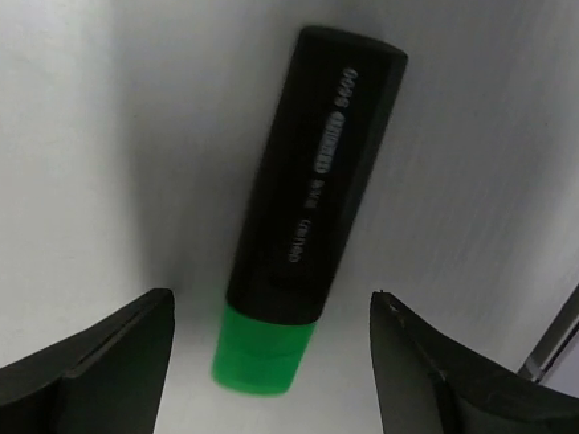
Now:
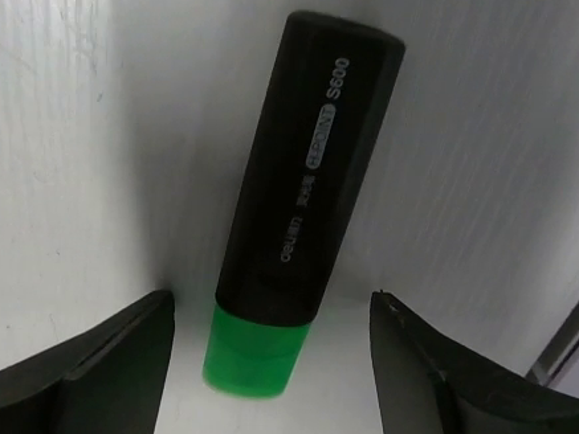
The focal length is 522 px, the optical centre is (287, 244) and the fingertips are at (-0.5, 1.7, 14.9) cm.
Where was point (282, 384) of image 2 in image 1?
[288, 382]
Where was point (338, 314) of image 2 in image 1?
[342, 312]
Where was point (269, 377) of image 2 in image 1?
[275, 375]
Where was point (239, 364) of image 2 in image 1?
[245, 362]
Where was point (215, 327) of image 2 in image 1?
[224, 327]
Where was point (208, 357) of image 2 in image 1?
[217, 356]
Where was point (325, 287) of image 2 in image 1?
[329, 288]
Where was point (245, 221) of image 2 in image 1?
[256, 224]
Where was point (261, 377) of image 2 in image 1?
[268, 375]
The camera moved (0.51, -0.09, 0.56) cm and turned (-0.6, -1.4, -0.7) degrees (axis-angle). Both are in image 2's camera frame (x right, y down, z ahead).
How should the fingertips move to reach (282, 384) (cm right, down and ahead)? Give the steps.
In image 1: (288, 382)
Lens distortion: small
Corrected for the turn = (288, 382) rotated by (0.6, 1.4, 0.7) degrees = (299, 376)
Shift in x = 299 - 282 = 17 px
Pixels from centre = 299 - 287 = 12 px
Depth = (focal length · move right - pixels from centre · move ahead) / shift = (522 · 0.51 - 12 · 0.56) / 17 = (266.22 - 6.72) / 17 = 259.5 / 17 = 15.3 cm
Right of the camera = (x - centre x) · depth / focal length = (282 - 287) · 15.3 / 522 = -0.1 cm
Down from the camera = (y - centre y) · depth / focal length = (384 - 244) · 15.3 / 522 = 4.1 cm
From the fingertips = (right, down, depth) - fingertips = (-0.1, 4.1, 15.3) - (-0.5, 1.7, 14.9) = (0.4, 2.4, 0.4) cm
Between the fingers? maybe
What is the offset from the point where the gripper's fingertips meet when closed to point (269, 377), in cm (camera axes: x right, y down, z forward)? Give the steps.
In image 1: (275, 375)
Lens distortion: small
Corrected for the turn = (275, 375) rotated by (0.6, 1.4, 0.7) degrees = (286, 369)
Shift in x = 286 - 269 = 17 px
Pixels from centre = 286 - 287 = -1 px
Depth = (focal length · move right - pixels from centre · move ahead) / shift = (522 · 0.51 - (-1) · 0.56) / 17 = (266.22 - (-0.56)) / 17 = 266.78 / 17 = 15.7 cm
Right of the camera = (x - centre x) · depth / focal length = (269 - 287) · 15.7 / 522 = -0.5 cm
Down from the camera = (y - centre y) · depth / focal length = (377 - 244) · 15.7 / 522 = 4.0 cm
From the fingertips = (right, down, depth) - fingertips = (-0.5, 4.0, 15.7) - (-0.5, 1.7, 14.9) = (0.0, 2.3, 0.8) cm
Between the fingers? no
